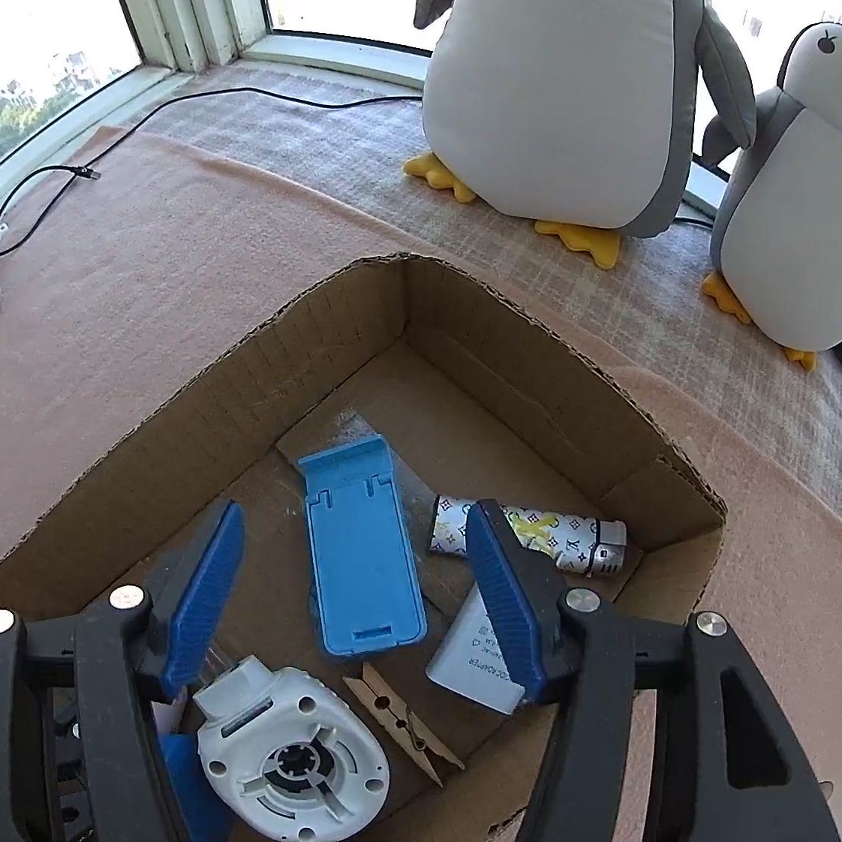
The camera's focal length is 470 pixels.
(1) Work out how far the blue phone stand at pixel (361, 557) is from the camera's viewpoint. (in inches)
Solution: 6.3 inches
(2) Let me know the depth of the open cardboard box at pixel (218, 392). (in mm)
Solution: 162 millimetres
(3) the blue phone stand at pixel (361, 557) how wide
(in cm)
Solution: 3.7 centimetres
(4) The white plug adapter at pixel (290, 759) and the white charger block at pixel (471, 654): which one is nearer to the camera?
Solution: the white plug adapter
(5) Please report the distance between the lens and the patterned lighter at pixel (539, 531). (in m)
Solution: 0.161 metres
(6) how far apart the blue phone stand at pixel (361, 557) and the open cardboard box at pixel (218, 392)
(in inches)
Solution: 3.1 inches
